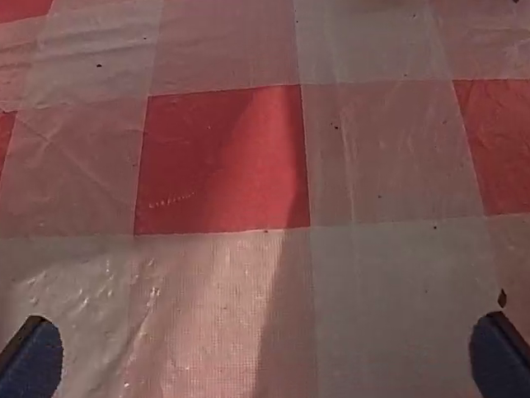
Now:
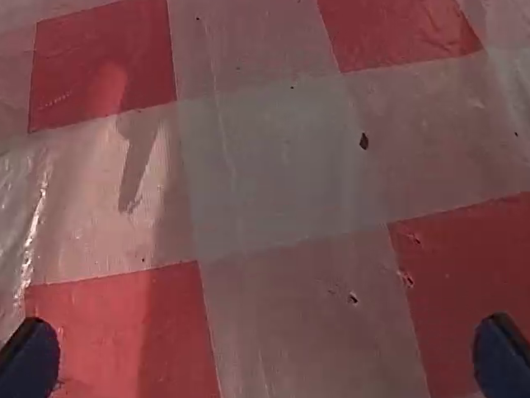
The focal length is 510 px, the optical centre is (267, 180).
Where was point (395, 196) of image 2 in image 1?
hidden
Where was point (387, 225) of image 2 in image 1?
hidden
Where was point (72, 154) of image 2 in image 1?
[183, 272]
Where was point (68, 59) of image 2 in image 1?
[184, 150]
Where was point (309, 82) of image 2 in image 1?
[453, 222]
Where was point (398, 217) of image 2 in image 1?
hidden
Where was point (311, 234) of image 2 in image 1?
[439, 395]
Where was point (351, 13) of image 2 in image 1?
[498, 143]
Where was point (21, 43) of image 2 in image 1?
[129, 119]
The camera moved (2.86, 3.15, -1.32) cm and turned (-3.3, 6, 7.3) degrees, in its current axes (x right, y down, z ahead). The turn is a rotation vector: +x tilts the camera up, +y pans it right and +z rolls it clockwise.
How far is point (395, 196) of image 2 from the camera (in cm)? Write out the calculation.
Same point in image 1: hidden, so can't triangulate
Depth: about 15.4 cm
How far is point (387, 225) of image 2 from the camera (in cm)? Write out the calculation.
Same point in image 1: hidden, so can't triangulate
Depth: about 15.0 cm
